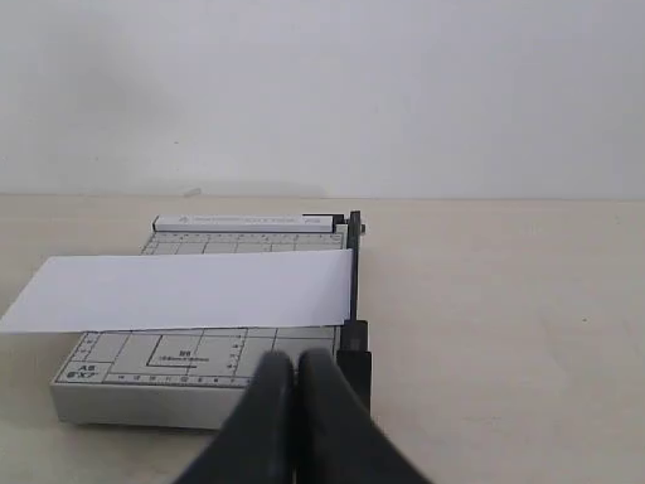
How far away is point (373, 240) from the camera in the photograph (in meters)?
0.61

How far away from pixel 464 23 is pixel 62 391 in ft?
1.54

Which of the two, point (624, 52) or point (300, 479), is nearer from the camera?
point (300, 479)

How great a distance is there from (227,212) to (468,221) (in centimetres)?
25.5

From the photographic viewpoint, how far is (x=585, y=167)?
0.65 m

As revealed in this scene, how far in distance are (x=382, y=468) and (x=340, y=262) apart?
0.42 metres

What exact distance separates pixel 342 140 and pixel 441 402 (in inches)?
13.22

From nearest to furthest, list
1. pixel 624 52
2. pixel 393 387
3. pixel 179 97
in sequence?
pixel 393 387 < pixel 624 52 < pixel 179 97

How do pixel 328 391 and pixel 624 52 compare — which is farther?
pixel 624 52

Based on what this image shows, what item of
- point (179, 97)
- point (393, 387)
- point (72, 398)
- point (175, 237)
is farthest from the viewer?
point (179, 97)

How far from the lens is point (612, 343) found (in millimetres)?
460

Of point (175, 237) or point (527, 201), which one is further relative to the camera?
point (527, 201)

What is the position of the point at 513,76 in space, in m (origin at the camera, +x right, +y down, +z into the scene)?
(0.186, -0.162, 0.614)

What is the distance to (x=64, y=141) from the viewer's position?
697 mm

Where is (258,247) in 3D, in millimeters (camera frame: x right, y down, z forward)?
(-54, 5, 528)

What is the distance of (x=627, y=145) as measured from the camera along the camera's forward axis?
2.094ft

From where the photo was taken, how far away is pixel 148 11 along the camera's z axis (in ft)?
2.02

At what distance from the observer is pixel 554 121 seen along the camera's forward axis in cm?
63.3

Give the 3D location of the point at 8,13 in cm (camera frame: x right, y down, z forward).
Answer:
(-32.5, -23.6, 63.0)

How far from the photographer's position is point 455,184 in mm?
677

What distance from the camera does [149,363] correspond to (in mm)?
393

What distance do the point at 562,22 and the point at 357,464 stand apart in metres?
0.60

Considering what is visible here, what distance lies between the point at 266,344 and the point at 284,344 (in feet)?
0.04
